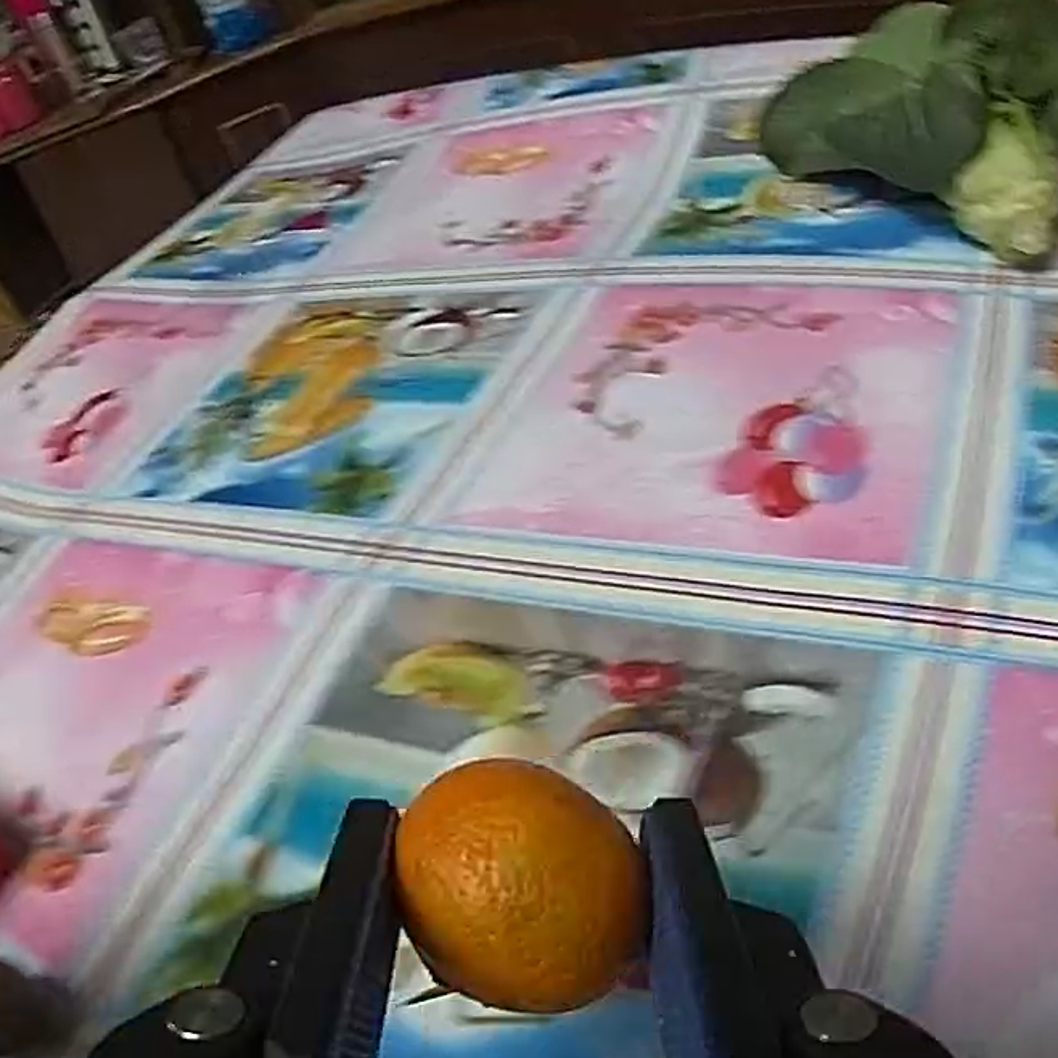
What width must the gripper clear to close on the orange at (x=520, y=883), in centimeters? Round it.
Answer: Around 3 centimeters, I'd say.
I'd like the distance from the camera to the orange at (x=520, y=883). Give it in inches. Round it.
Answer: Estimated at 4 inches.
